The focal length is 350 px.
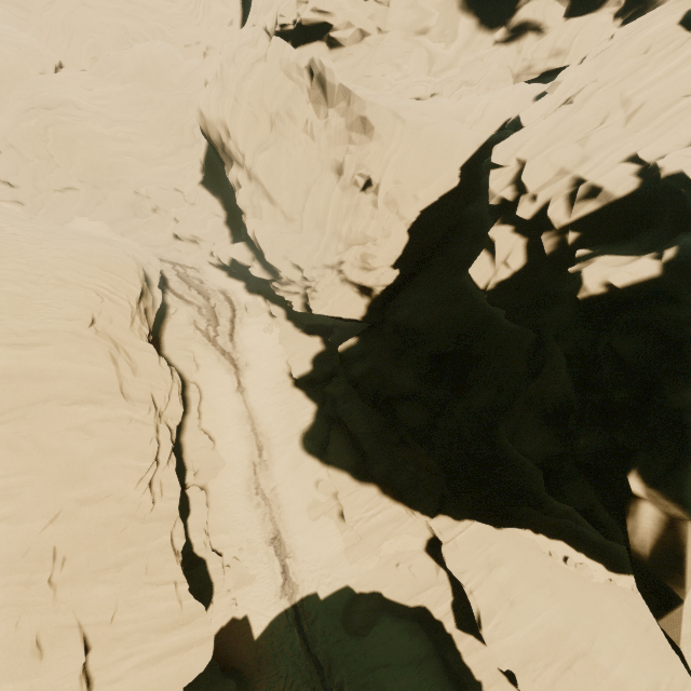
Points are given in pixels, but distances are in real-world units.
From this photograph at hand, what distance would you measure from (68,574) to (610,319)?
17.9 metres

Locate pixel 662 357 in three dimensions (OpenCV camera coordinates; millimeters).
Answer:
(6055, 237, 6602)

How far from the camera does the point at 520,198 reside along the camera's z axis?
12273 millimetres

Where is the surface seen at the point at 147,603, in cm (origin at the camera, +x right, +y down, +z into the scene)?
(-762, 990, 1328)

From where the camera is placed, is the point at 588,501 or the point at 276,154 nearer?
the point at 588,501

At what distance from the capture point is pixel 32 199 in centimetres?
3222

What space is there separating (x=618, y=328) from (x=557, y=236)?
468cm

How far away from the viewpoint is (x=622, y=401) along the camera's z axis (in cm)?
691

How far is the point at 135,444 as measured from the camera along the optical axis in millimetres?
13859

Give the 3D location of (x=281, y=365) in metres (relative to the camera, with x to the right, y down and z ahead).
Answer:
(-5.25, 1.63, 28.25)

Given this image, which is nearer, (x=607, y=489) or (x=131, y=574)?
(x=607, y=489)

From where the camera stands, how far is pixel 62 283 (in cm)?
1573

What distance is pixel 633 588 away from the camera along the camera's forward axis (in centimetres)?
1911

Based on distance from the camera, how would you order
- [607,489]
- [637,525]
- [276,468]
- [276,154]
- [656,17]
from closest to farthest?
[637,525], [607,489], [656,17], [276,154], [276,468]

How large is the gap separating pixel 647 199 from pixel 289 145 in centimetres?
1847

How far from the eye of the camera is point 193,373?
81.8 feet

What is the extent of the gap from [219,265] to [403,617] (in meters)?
29.4

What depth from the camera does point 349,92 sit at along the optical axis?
18.5m

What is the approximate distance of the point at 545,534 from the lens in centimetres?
2002

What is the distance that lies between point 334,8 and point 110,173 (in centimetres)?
2503

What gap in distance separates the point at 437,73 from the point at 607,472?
27.3 meters

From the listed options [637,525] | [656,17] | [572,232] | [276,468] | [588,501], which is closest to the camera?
[637,525]
